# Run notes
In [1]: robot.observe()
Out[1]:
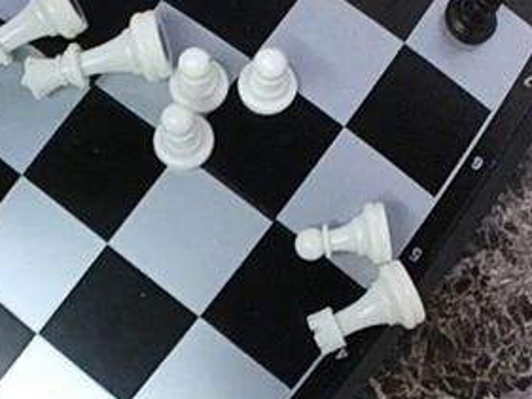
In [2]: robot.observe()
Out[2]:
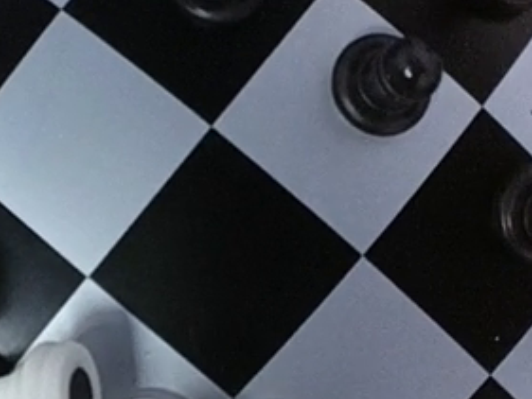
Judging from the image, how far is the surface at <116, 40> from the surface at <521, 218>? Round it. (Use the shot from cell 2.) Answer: Roughly 7cm.
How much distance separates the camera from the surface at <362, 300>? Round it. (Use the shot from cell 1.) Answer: Roughly 16cm.
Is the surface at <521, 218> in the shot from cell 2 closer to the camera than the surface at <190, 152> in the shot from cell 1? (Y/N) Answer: Y.
